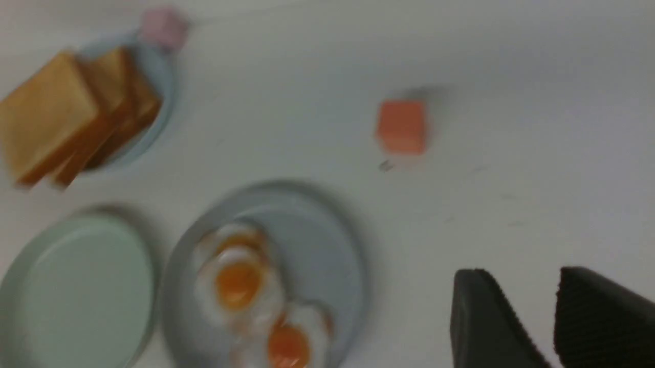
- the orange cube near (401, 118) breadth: 0.04 m
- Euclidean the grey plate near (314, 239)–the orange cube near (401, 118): 0.13 m
